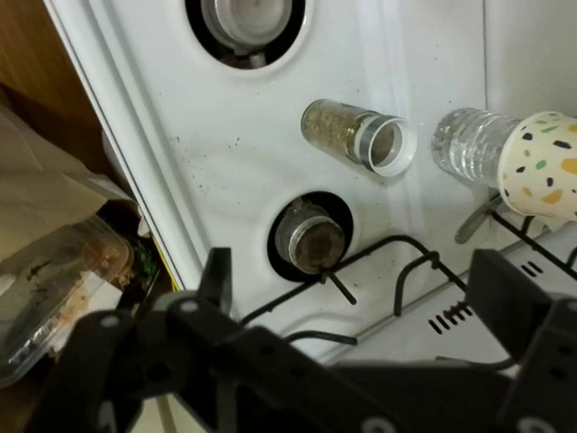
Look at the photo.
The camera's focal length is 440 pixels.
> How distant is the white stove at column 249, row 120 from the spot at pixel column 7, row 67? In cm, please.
72.2 cm
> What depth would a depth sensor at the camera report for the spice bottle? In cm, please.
34.4 cm
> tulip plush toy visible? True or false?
false
